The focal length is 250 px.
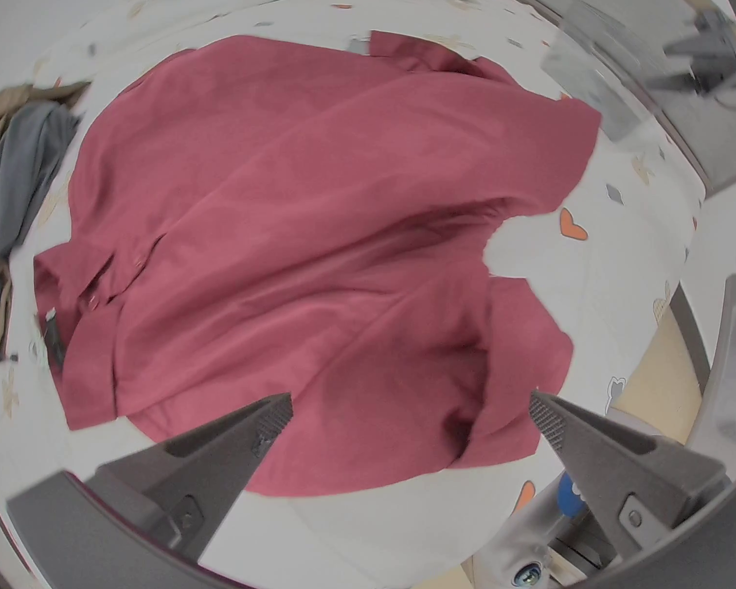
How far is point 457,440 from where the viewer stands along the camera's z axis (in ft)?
0.496

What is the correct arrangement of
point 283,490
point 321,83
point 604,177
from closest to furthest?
1. point 283,490
2. point 321,83
3. point 604,177

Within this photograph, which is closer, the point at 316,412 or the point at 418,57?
the point at 316,412

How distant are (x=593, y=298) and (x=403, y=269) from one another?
20.2 cm

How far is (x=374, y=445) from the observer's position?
0.475 ft

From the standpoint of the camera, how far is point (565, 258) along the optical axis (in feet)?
0.643

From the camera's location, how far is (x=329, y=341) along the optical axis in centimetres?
16.4

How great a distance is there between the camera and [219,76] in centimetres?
16.9

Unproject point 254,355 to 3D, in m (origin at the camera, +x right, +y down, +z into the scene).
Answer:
(-0.075, 0.041, 0.160)

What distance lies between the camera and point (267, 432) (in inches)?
3.17

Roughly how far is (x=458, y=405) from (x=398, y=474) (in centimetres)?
6.0

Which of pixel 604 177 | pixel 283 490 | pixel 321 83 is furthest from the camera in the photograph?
pixel 604 177

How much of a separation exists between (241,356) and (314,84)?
0.230m

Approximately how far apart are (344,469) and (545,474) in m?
0.175

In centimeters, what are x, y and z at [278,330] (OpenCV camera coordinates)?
(-5.9, 2.4, 16.3)

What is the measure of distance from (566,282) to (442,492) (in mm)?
212

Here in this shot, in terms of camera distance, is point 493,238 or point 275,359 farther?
point 493,238

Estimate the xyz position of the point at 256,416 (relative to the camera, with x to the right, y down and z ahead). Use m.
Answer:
(-0.036, 0.039, 0.075)

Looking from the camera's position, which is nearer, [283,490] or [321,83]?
[283,490]

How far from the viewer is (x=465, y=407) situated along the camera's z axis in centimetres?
15.4

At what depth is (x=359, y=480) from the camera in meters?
0.141

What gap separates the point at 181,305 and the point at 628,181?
56.4cm

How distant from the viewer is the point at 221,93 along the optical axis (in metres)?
0.173
